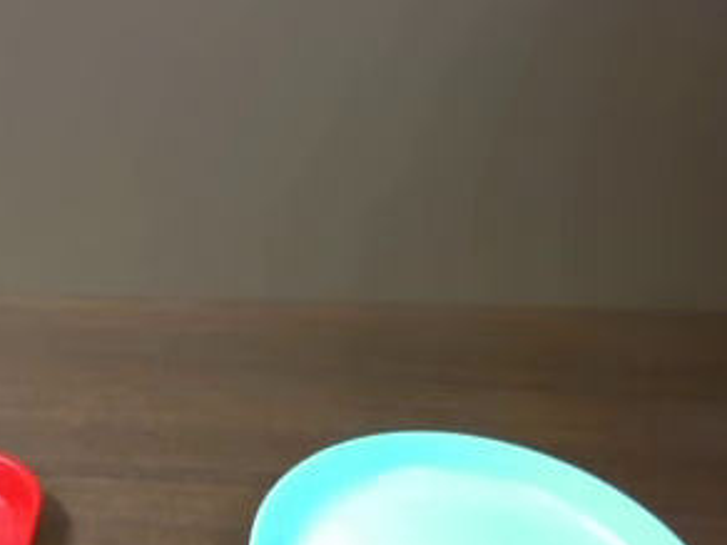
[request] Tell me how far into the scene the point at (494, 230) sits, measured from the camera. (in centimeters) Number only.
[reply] 63.6
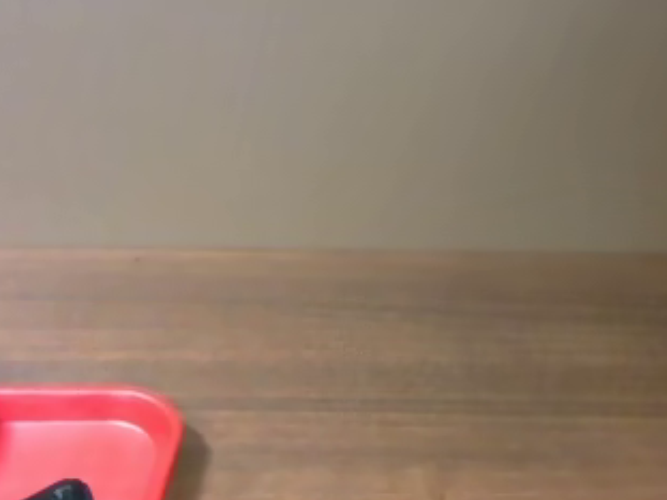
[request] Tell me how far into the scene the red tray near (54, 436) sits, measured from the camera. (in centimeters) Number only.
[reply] 39.7
